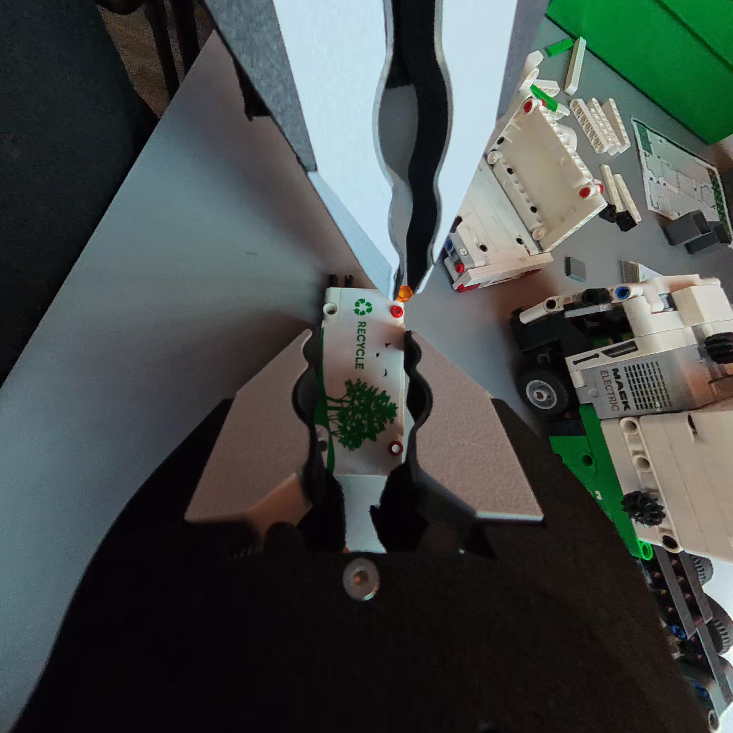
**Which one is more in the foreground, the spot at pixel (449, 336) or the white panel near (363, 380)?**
the white panel near (363, 380)

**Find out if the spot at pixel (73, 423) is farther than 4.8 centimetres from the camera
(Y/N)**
Y

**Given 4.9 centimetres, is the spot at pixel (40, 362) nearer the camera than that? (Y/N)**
N

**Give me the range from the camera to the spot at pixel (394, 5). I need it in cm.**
roughly 8.5 centimetres

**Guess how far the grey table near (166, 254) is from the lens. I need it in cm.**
roughly 13.9 centimetres

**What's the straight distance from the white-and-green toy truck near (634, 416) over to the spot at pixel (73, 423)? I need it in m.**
roughly 0.227 metres

